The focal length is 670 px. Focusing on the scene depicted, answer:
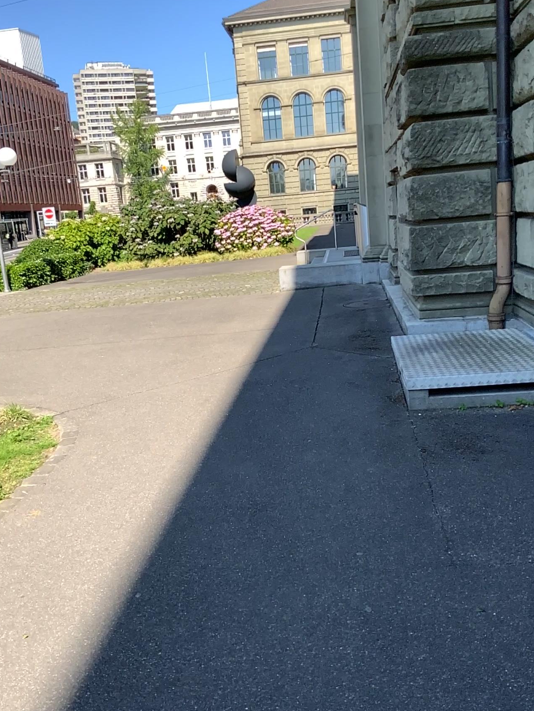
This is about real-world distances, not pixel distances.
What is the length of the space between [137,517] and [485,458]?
1930 mm

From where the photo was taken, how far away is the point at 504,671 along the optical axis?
7.02 ft

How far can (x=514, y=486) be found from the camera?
11.1 feet

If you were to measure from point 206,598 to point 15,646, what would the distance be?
0.73m

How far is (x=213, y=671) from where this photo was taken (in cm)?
228

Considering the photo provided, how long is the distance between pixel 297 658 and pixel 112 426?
293 cm

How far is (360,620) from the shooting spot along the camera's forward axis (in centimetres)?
246

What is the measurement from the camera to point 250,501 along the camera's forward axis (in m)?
3.52

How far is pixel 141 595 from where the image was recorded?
2764mm

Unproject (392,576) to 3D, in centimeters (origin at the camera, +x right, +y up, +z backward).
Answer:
(50, -89, -271)

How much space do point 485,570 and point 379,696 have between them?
31.9 inches

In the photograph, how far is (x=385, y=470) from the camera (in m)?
3.72

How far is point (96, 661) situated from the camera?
2.40 m

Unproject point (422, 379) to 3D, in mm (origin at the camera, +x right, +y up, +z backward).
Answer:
(1123, -173, -4781)

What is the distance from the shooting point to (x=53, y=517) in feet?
11.6

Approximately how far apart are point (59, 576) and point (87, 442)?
1.74m

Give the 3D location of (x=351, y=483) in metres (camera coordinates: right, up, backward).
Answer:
(0.45, -0.69, -3.61)

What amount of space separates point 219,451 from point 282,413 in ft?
2.35
